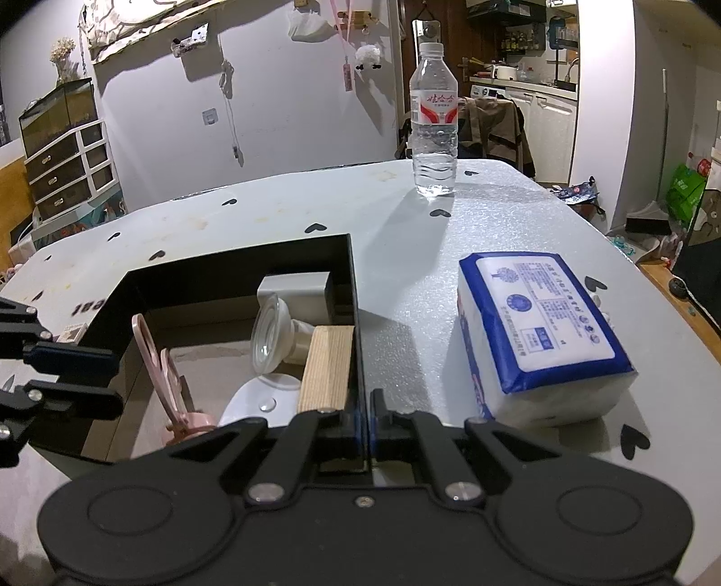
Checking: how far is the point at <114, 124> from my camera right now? 862 millimeters
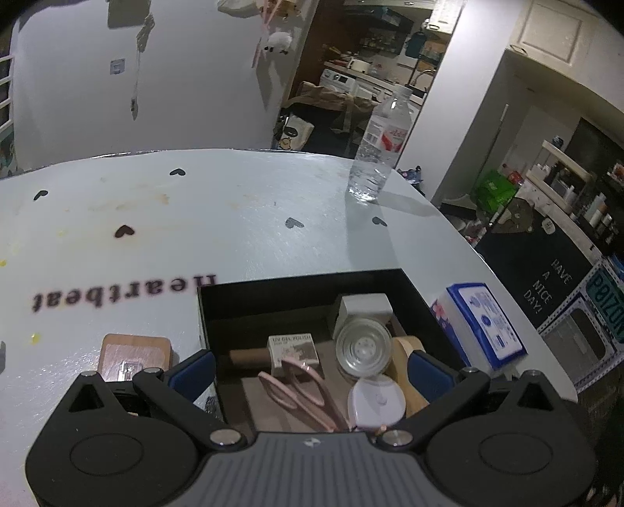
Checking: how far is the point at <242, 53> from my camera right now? 775 millimeters
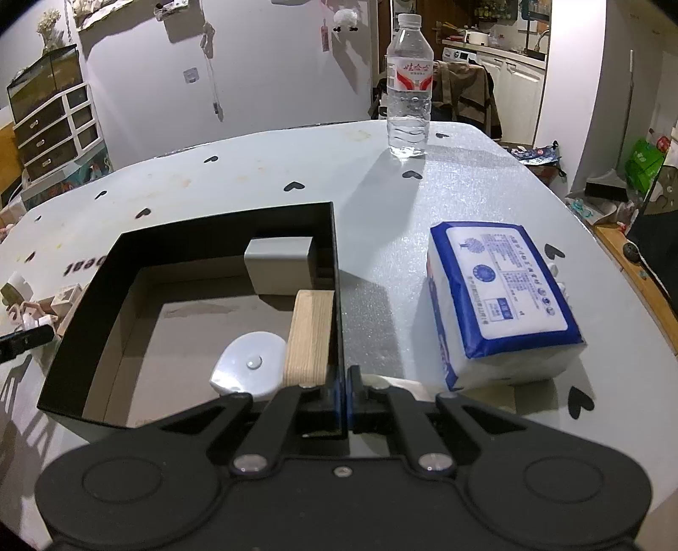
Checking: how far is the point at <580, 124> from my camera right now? 1052 millimeters
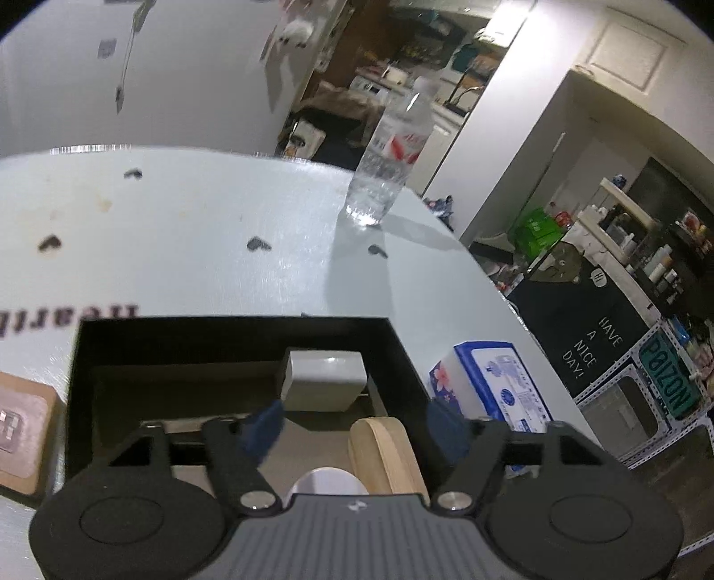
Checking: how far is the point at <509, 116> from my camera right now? 1315 millimeters
